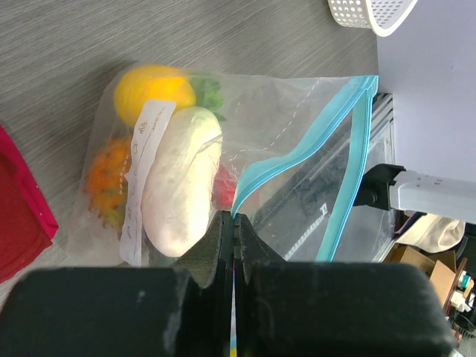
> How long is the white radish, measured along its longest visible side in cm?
11.4 centimetres
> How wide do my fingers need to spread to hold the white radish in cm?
4.7 centimetres
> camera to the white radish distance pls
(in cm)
20.4 centimetres
